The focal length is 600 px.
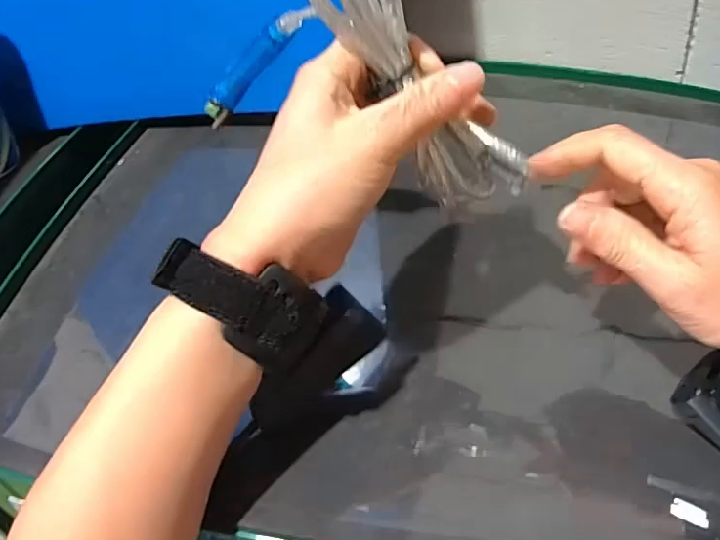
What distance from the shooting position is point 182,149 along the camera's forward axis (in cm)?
51.3

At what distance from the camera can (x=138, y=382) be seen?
214mm

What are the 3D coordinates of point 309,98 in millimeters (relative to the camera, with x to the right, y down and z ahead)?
(-21, -68, 230)

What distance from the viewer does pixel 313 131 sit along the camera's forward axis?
22.2 cm

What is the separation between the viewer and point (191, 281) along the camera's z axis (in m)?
0.22

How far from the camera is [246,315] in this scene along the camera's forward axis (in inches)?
8.50

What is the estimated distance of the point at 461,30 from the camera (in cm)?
55.6

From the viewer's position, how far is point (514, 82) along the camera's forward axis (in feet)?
1.75

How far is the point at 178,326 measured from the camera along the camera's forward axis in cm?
22.0

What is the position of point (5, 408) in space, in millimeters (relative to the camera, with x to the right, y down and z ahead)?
(-218, 76, 313)

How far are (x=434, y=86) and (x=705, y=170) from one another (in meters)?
0.11

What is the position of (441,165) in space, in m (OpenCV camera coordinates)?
(0.035, -0.046, 0.258)

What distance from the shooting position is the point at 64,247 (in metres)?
0.42
